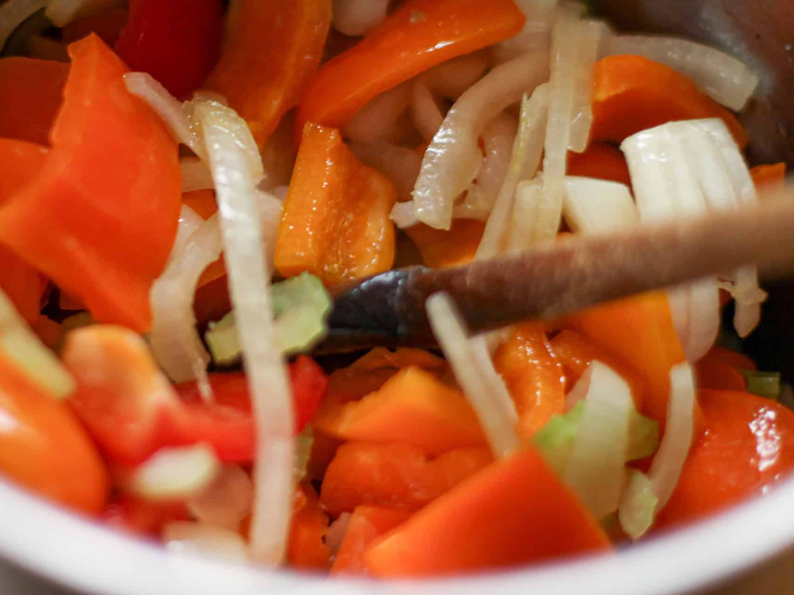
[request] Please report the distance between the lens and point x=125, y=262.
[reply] 32.7 cm.
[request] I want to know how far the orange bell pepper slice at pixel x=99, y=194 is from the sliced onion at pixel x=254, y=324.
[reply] 3.8 cm.
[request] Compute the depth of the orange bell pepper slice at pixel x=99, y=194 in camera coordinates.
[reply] 31.9 cm.
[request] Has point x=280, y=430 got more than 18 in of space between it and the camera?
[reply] No.
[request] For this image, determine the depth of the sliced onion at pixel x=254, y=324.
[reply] 31.6 cm.
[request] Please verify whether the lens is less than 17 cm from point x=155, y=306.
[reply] No.
